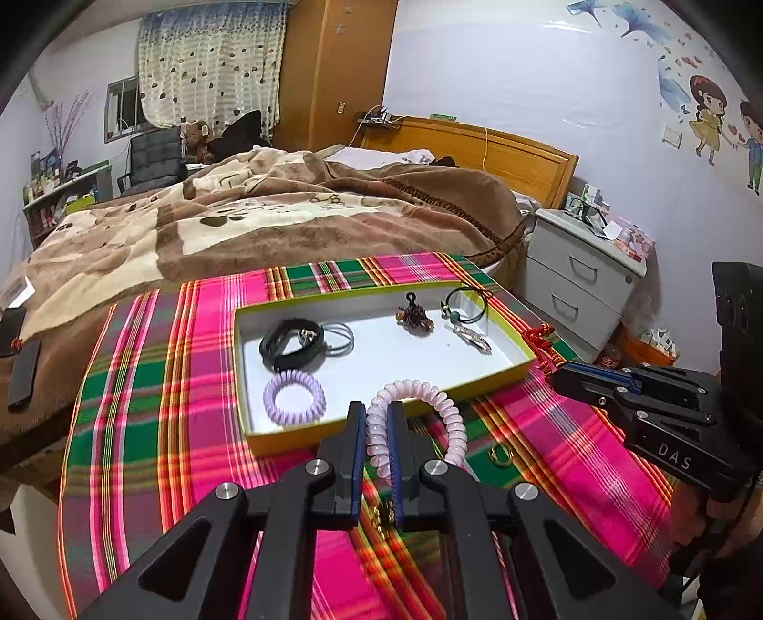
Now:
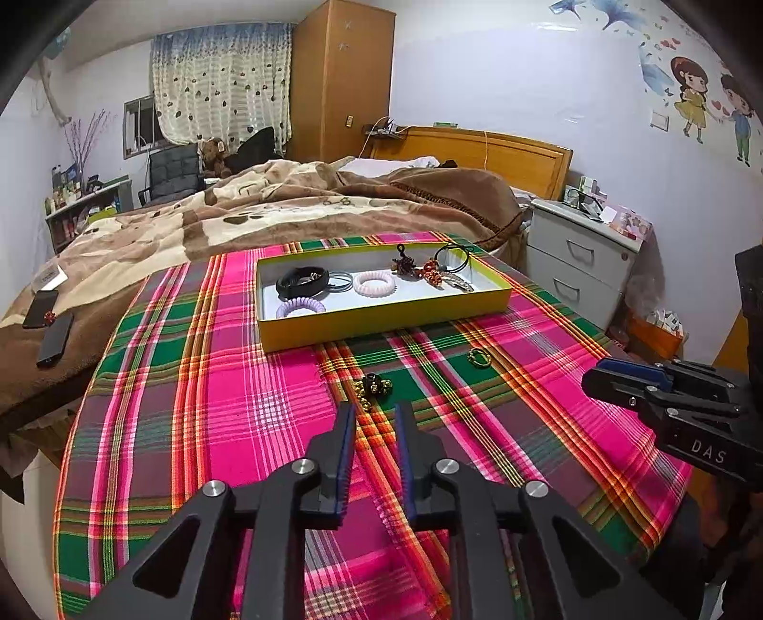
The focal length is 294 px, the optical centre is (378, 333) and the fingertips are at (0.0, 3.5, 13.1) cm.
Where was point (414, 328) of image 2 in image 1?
[430, 416]
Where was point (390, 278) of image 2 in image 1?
[396, 332]
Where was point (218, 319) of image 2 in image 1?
[192, 394]
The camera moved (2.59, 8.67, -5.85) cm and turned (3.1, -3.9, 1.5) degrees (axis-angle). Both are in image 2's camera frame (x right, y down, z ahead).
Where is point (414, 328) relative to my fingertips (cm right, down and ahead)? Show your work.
In image 1: (430, 416)
Lens distortion: small
With the camera's turn undone = (430, 416) rotated by (-3.1, 3.9, -1.5) degrees = (454, 433)
Shift in y = 433 - 328 = 105 px
Pixels from centre = 433 - 333 = 100 px
Depth = (focal length * move down - pixels from centre * move ahead) / shift = (294 * 8.67 - 100 * (-5.85)) / 105 = (2548.98 - (-585)) / 105 = 3133.98 / 105 = 29.8 cm
Right of the camera = (x - centre x) * depth / focal length = (414 - 378) * 29.8 / 294 = 3.6 cm
Down from the camera = (y - centre y) * depth / focal length = (328 - 333) * 29.8 / 294 = -0.5 cm
Offset = (right, down, depth) - fingertips = (3.6, -0.5, 29.8) - (0.0, 3.5, 13.1) = (3.6, -4.0, 16.7) cm
If I closed now, would that point be between the fingertips? no
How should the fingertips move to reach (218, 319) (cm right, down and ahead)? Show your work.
In image 1: (192, 394)
Lens distortion: too large to triangulate
Estimated depth ≈ 28.6 cm
Right of the camera ≈ -17.5 cm
Down from the camera ≈ -1.6 cm
Offset = (right, down, depth) - fingertips = (-17.5, -1.6, 28.6) - (0.0, 3.5, 13.1) = (-17.5, -5.1, 15.5) cm
If I closed now, would that point be between the fingertips? no
